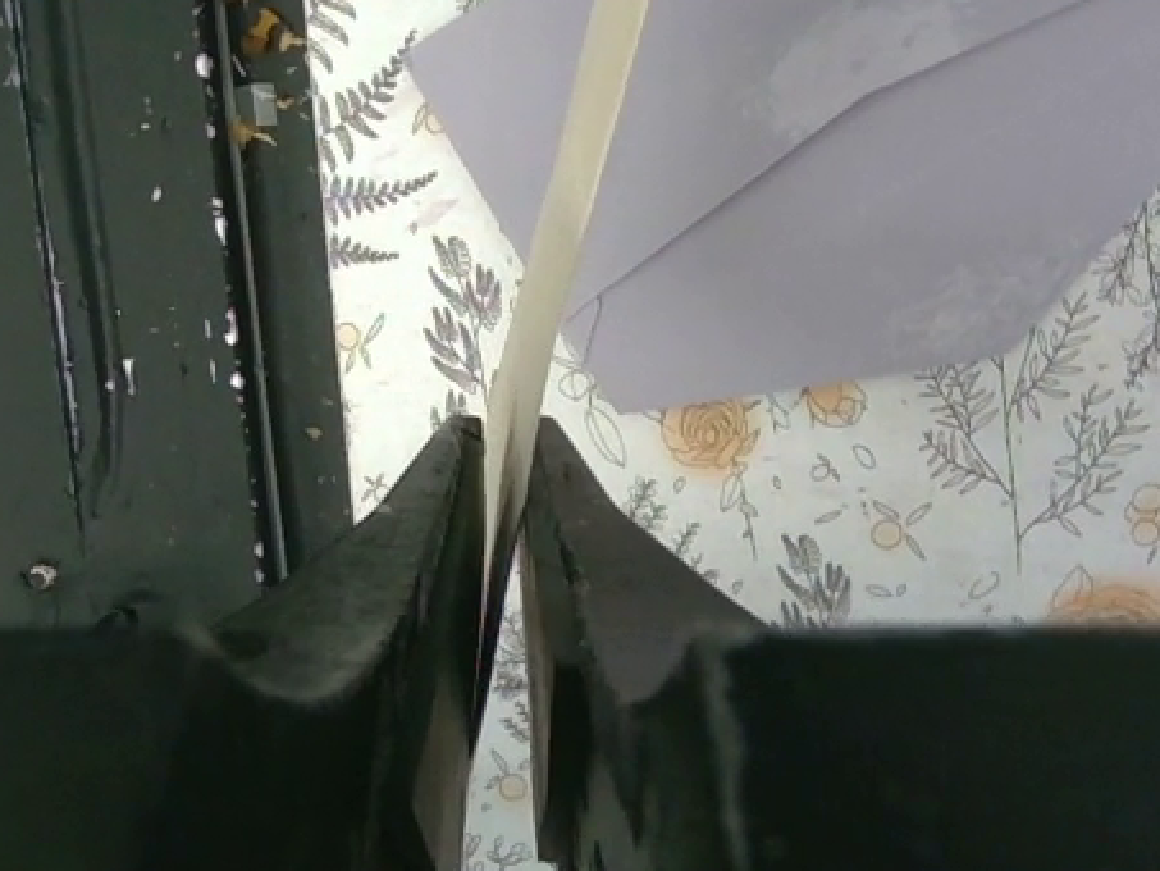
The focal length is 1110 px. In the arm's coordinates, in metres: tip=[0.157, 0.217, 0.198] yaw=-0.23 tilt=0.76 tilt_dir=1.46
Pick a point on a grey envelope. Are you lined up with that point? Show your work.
Grey envelope: at (966, 21)
Going straight down, the gripper lands at: (580, 284)
Gap right in the image ≈ 0.111 m
Gap up in the image ≈ 0.076 m
Image right, in the arm's axes = (cos(yaw), sin(yaw)) = (cos(-0.23), sin(-0.23)) = (0.974, -0.228)
Image up, in the arm's axes = (-sin(yaw), cos(yaw)) = (0.228, 0.974)
Move = gap right · image right + gap up · image up = 0.111 · (0.974, -0.228) + 0.076 · (0.228, 0.974) = (0.125, 0.049) m
Goal = tip + move = (0.157, 0.217) + (0.125, 0.049) = (0.282, 0.266) m
Distance to move = √(0.125² + 0.049²) = 0.134 m
Lined up (within 0.02 m)? 0.134 ≥ 0.02, so no
